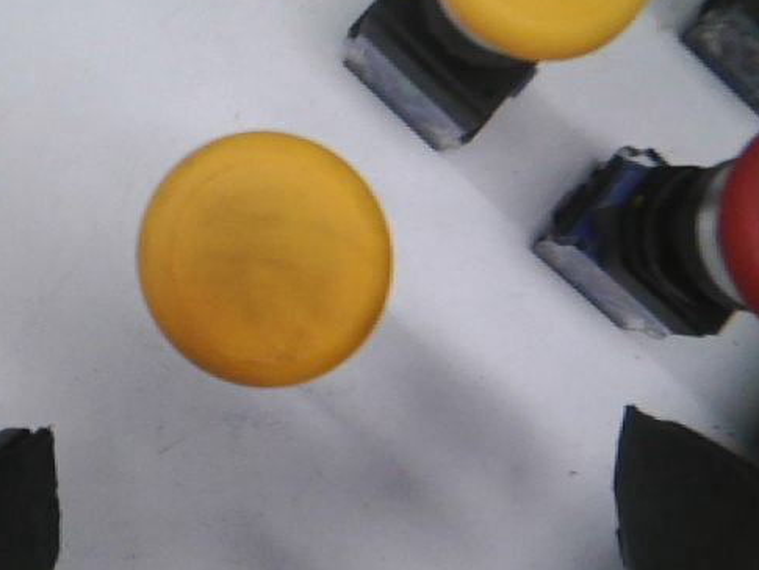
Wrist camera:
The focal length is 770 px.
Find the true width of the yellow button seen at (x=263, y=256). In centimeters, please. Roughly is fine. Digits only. 4
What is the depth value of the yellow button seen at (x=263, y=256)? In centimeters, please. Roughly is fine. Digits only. 11
